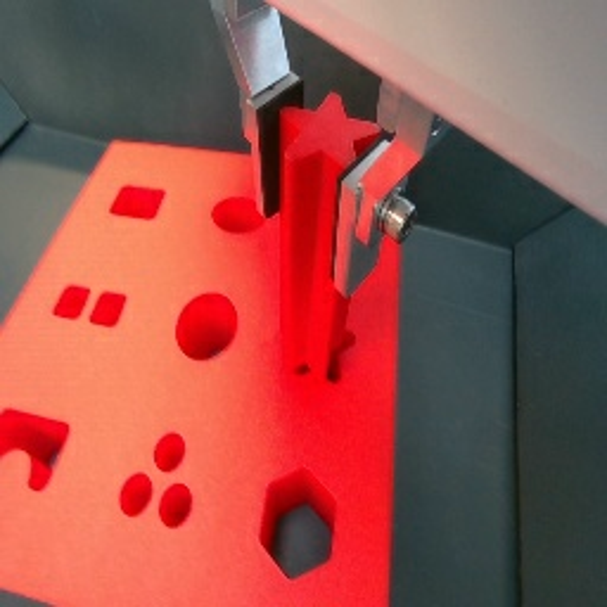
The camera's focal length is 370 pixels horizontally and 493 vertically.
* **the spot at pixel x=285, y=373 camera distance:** 20.0 cm.
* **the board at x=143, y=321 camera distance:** 21.7 cm.
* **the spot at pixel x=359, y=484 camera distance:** 17.3 cm.
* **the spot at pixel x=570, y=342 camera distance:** 22.5 cm.
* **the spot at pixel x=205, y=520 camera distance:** 16.7 cm.
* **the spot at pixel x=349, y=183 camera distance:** 10.9 cm.
